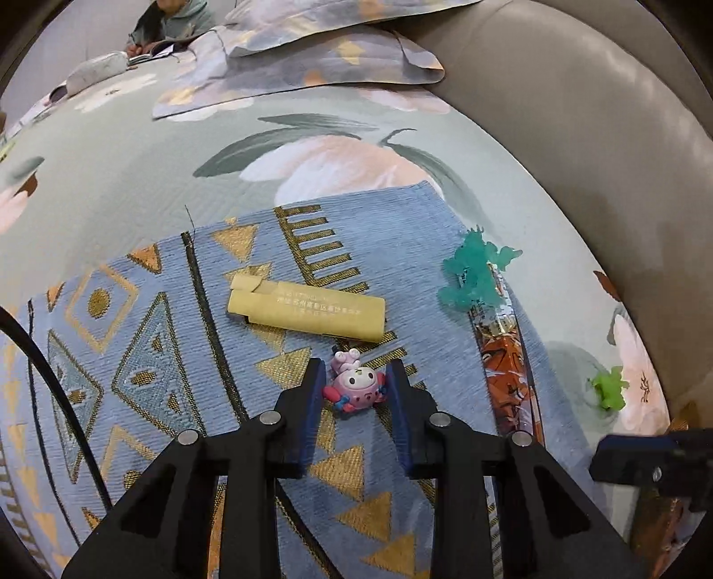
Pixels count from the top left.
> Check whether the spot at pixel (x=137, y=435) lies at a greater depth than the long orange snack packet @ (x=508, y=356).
no
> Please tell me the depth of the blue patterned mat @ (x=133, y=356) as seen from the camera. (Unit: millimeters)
approximately 98 mm
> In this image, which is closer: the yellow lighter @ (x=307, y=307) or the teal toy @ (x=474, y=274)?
the yellow lighter
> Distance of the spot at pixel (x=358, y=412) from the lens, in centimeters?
approximately 11.6 cm
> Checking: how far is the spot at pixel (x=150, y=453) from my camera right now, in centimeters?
approximately 8.0 cm
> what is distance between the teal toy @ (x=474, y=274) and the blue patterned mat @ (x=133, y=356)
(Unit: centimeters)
approximately 18.8 cm
